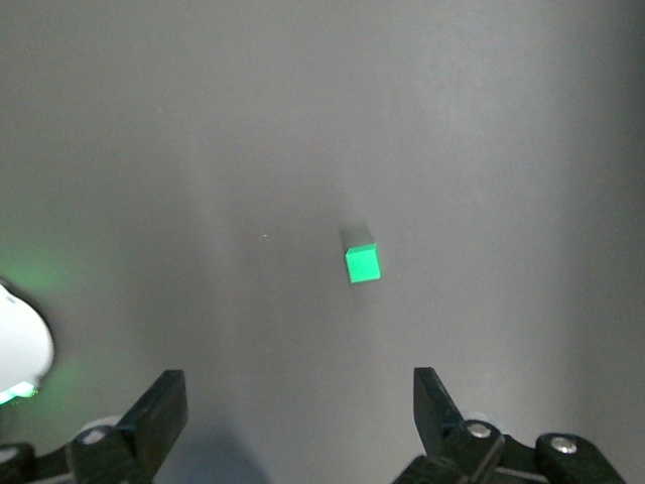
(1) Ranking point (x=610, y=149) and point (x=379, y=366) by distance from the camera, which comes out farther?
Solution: Point (x=379, y=366).
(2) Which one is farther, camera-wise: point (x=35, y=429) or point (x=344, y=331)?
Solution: Point (x=35, y=429).
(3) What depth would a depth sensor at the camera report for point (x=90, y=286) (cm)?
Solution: 57.1 centimeters.
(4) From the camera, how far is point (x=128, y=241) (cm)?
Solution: 54.4 centimeters.
